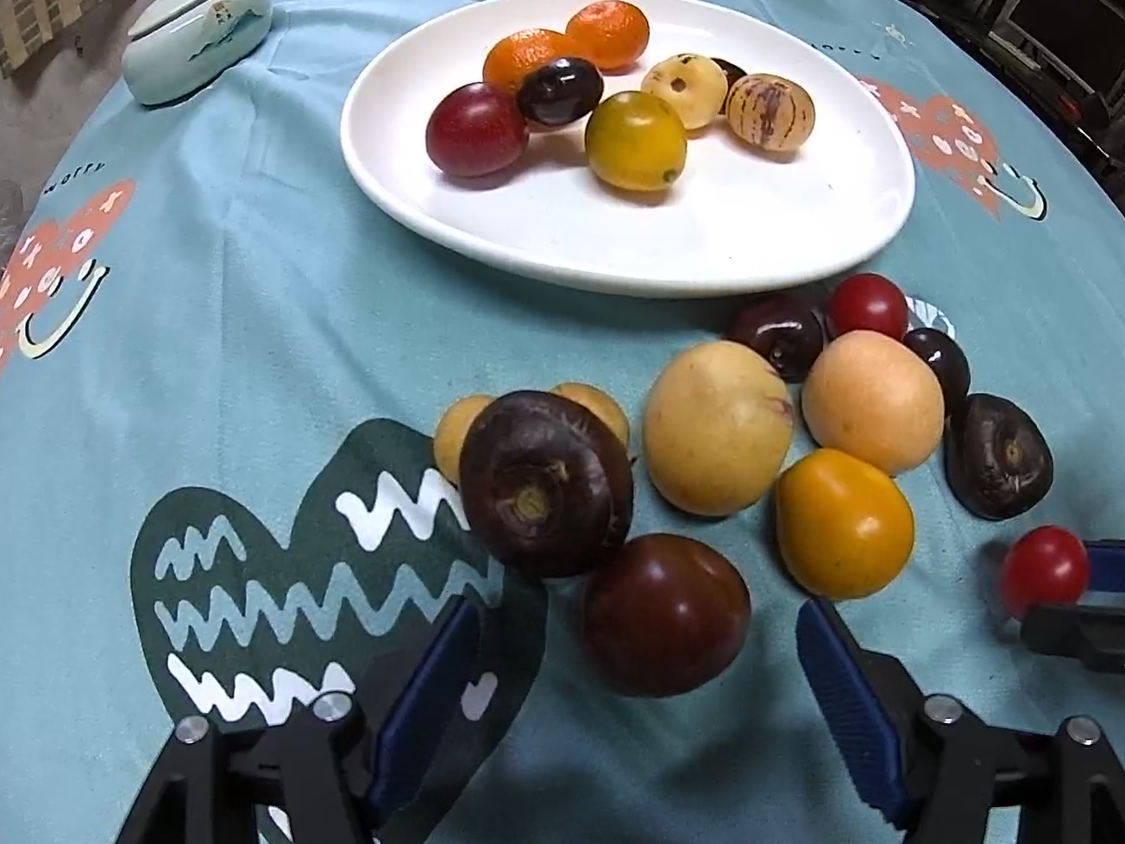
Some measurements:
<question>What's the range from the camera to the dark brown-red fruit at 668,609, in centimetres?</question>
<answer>Roughly 10.8 cm</answer>
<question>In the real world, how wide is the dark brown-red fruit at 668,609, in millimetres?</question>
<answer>Roughly 39 mm</answer>
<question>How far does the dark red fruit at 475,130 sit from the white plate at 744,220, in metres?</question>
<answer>Roughly 0.108 m</answer>
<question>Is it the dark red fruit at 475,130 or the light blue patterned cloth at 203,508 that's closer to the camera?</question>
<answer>The light blue patterned cloth</answer>
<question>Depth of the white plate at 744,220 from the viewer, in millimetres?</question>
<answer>Roughly 192 mm</answer>
